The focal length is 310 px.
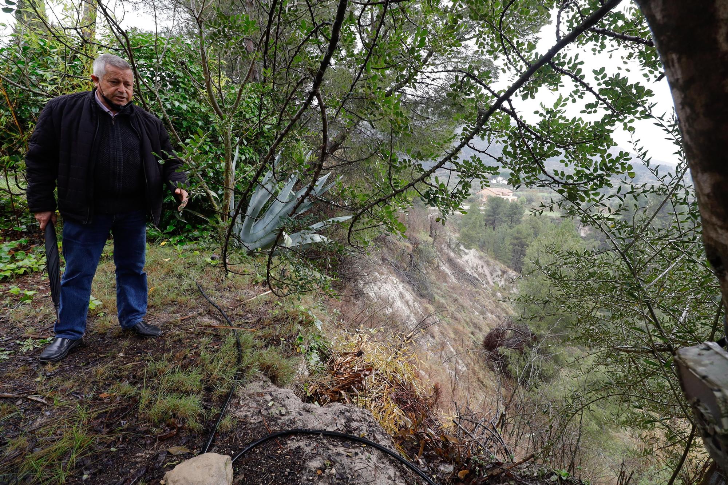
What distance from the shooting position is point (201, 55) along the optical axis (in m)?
2.03

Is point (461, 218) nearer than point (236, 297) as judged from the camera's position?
No

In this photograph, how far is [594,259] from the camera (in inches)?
70.6

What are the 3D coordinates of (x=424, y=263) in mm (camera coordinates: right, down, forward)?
(2783, 964, 14102)

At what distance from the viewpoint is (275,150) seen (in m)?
1.71

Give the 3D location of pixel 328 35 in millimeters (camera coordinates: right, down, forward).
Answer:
(-164, -948, 1412)

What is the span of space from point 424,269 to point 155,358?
12623 mm

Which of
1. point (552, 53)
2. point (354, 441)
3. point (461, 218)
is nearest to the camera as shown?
point (552, 53)

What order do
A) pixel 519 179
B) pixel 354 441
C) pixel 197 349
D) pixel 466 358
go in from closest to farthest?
pixel 519 179, pixel 354 441, pixel 197 349, pixel 466 358

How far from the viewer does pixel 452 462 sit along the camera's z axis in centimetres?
191

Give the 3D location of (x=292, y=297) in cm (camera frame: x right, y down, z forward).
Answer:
(-72, 55, 310)

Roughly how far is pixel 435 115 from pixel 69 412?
21.4 ft

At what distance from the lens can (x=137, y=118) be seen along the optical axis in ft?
6.72

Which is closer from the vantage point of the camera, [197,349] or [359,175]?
[197,349]

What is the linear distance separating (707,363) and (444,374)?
4.72m

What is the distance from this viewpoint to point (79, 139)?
1.83 meters

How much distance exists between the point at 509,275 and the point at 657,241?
2466cm

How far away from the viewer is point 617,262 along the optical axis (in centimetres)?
212

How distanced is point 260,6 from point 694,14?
5.31ft

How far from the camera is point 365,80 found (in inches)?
53.7

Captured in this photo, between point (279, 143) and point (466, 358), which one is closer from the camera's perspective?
point (279, 143)

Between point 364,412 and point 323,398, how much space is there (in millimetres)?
481

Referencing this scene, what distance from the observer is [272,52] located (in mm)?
1975
